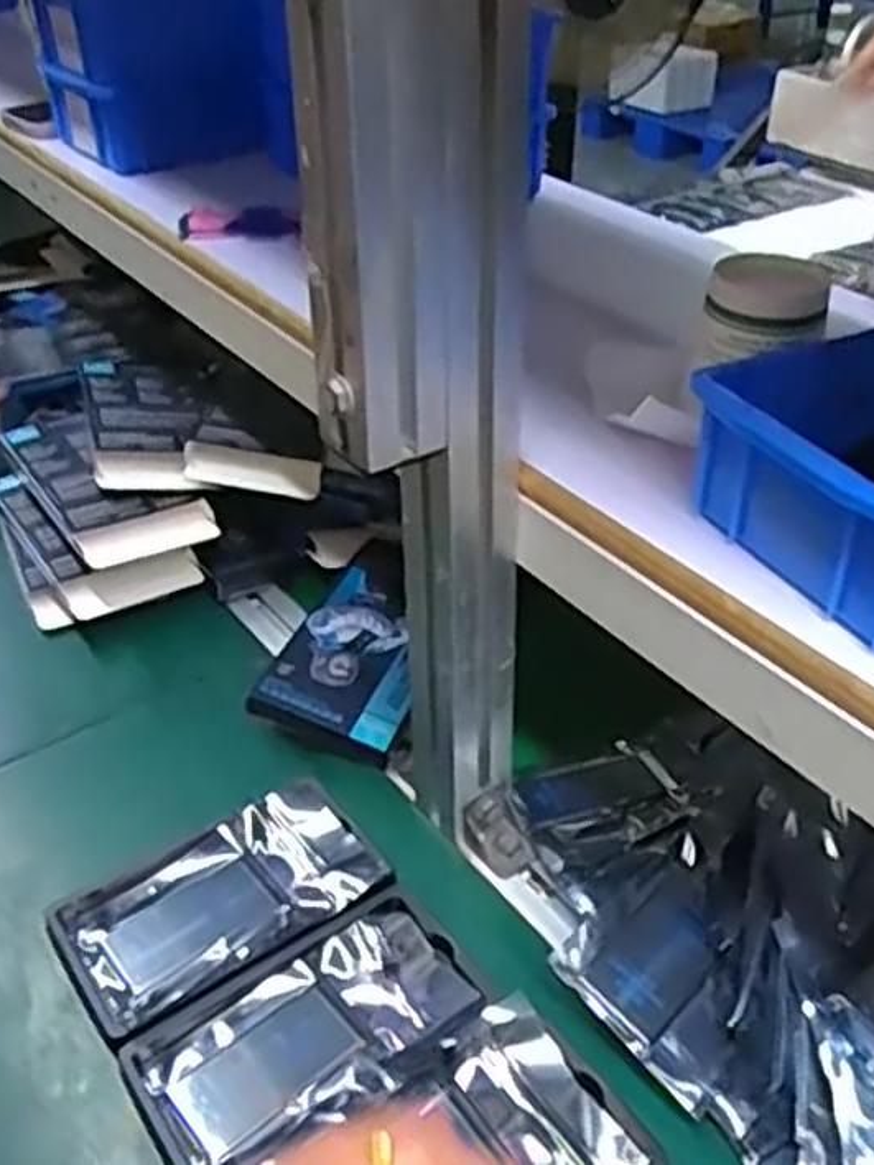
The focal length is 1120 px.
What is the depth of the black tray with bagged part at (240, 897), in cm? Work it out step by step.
Edge pixels: (73, 985), (352, 827)
Physical span ≈ 16.9 cm
Apparent span = √((352 − 73)² + (985 − 827)²) = 321 px
Distance from the camera = focal length × physical span / apparent span = 1120 × 16.9 / 321 = 59.0 cm
